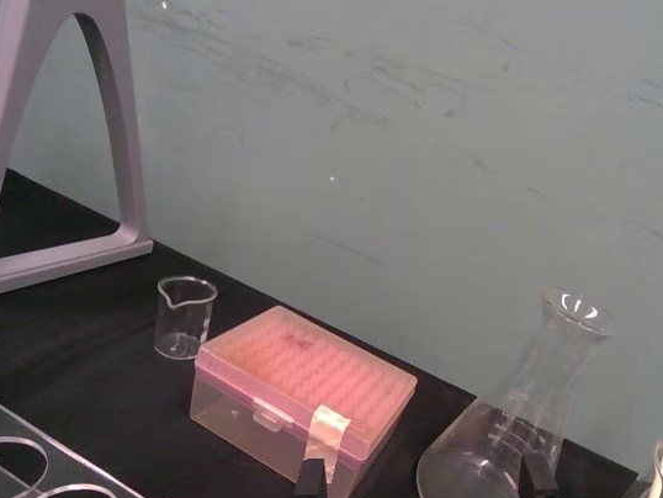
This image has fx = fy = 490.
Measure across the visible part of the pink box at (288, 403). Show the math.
True size ~ 9.5 cm
Edges: (256, 458), (331, 333)
Size in pixels = sqrt((331 - 256)**2 + (458 - 333)**2) = 146 px
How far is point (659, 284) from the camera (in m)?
0.590
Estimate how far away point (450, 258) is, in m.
0.667
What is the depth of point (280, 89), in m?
0.664
